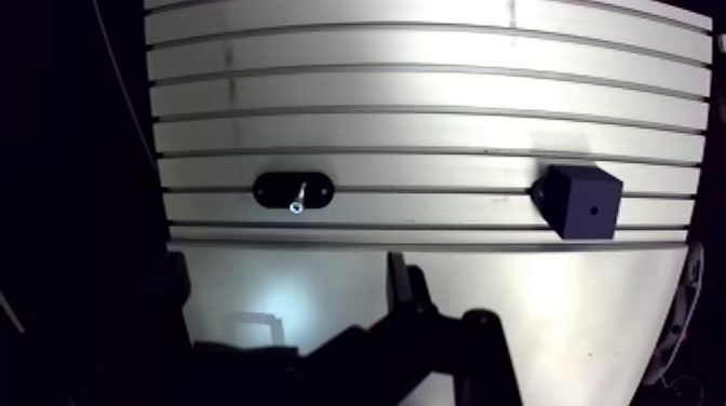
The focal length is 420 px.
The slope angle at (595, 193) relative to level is 1°.
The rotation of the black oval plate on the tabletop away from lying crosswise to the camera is 0°.
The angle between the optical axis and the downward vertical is 18°.
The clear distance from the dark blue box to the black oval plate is 9.8 inches.
